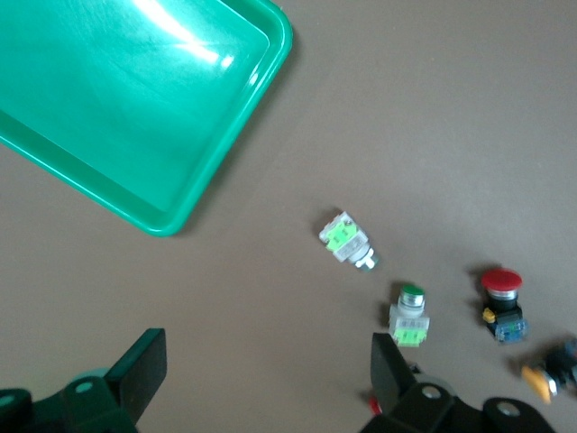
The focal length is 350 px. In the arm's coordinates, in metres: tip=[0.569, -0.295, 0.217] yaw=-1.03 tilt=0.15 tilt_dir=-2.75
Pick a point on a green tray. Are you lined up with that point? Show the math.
Green tray: pixel (129, 96)
Spot straight below the gripper: (286, 228)
Gap right in the picture ≈ -0.154 m
Gap up in the picture ≈ 0.143 m
Picture right, in the arm's axes = (cos(yaw), sin(yaw)) = (cos(-1.03), sin(-1.03)) = (0.515, -0.857)
Picture up, in the arm's axes = (-sin(yaw), cos(yaw)) = (0.857, 0.515)
Move = gap right * picture right + gap up * picture up = -0.154 * (0.515, -0.857) + 0.143 * (0.857, 0.515) = (0.043, 0.206) m
Goal = tip + move = (0.569, -0.295) + (0.043, 0.206) = (0.612, -0.089) m
Length of the move = sqrt(0.043^2 + 0.206^2) = 0.210 m
Lined up (within 0.02 m)? 0.210 >= 0.02, so no
